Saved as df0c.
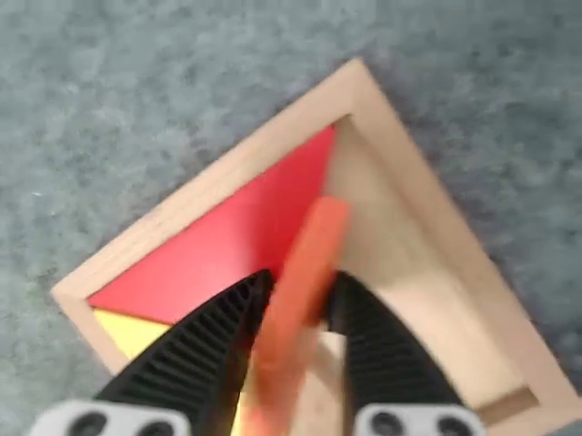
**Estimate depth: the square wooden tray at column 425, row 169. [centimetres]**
11.1 cm

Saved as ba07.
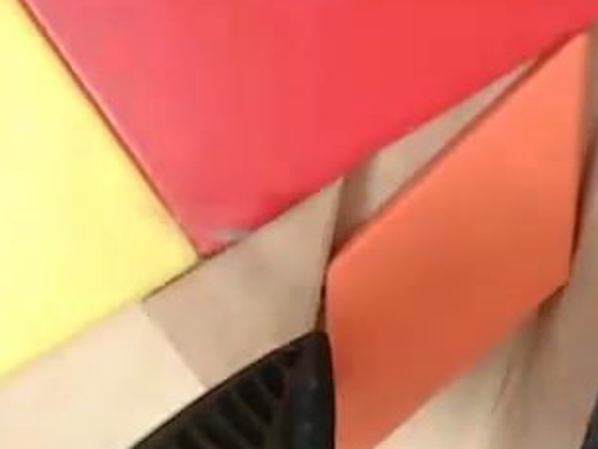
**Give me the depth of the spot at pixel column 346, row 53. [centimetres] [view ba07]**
12.3 cm

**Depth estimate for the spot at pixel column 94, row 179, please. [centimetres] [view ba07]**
13.1 cm

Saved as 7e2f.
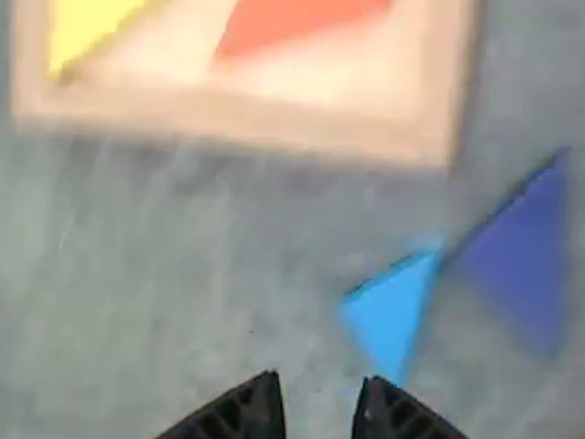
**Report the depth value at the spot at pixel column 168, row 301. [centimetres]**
24.3 cm

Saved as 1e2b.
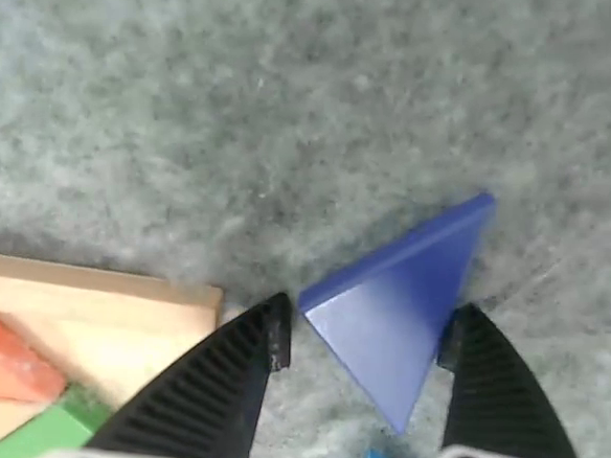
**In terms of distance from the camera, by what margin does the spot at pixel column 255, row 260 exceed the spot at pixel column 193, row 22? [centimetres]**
2.1 cm

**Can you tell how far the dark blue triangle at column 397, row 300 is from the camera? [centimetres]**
10.5 cm

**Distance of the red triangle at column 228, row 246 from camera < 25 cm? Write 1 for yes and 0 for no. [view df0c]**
1

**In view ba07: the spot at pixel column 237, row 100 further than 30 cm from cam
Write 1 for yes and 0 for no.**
0

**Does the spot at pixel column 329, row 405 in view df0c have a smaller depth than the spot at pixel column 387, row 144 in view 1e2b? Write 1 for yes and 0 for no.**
0

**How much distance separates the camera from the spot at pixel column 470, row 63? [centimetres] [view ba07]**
12.2 cm

